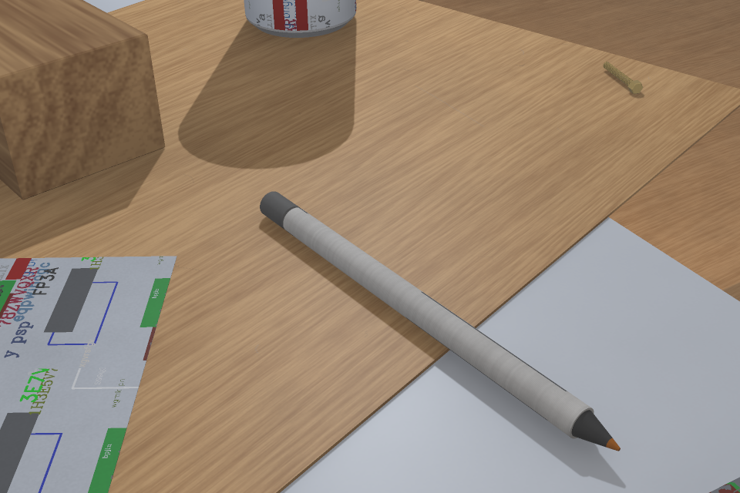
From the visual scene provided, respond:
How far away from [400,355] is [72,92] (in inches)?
5.75

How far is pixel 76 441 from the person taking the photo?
0.216 metres

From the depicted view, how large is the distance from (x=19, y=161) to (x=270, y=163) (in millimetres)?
84

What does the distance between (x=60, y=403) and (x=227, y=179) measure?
112 mm

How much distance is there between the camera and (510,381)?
0.729 ft

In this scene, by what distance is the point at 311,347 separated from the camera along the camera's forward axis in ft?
0.796

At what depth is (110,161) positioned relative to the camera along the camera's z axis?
323mm

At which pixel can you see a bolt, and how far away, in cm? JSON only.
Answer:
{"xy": [631, 84], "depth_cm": 36.7}

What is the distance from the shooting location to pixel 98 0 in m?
0.471

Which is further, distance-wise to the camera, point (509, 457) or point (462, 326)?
point (462, 326)

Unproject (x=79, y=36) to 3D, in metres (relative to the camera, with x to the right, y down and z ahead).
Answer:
(-0.098, -0.071, 0.309)

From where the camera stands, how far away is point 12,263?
0.276m

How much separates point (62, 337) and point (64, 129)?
0.088 m

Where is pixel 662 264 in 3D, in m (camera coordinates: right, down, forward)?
(0.087, 0.005, 0.273)

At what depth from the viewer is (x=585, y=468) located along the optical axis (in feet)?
0.684

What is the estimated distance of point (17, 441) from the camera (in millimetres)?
216

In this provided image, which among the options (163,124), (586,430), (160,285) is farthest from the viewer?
(163,124)
